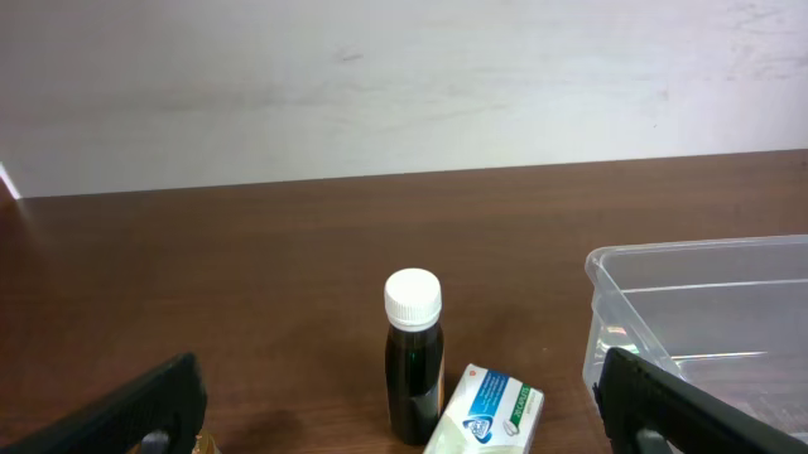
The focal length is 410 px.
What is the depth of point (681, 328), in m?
0.29
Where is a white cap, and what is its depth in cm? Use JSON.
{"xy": [413, 299], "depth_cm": 20.7}
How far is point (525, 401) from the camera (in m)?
0.24
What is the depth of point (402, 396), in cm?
22.8
